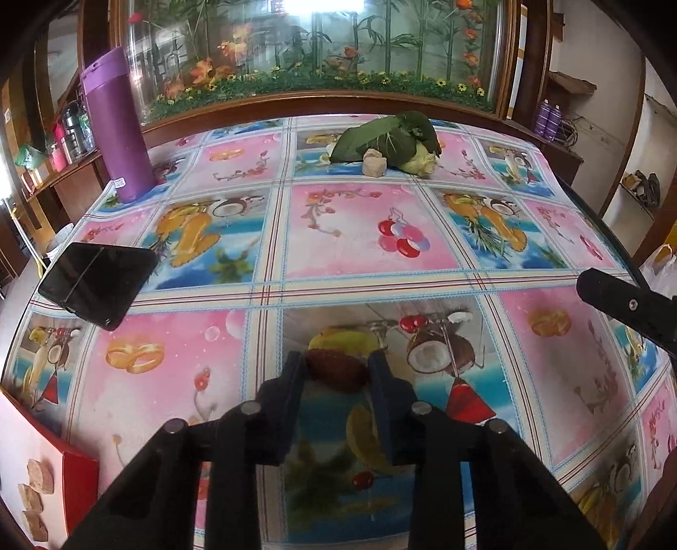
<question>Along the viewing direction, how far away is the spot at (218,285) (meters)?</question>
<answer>~0.163 m</answer>
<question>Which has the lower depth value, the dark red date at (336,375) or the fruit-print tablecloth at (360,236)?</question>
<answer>the dark red date</answer>
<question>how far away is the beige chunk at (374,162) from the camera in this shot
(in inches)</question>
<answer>~10.0 in</answer>
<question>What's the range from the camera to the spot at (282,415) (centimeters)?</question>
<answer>~7.7 cm</answer>
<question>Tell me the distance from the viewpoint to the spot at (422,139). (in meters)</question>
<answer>~0.243 m</answer>
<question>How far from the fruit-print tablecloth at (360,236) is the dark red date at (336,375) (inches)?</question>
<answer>~4.4 in</answer>
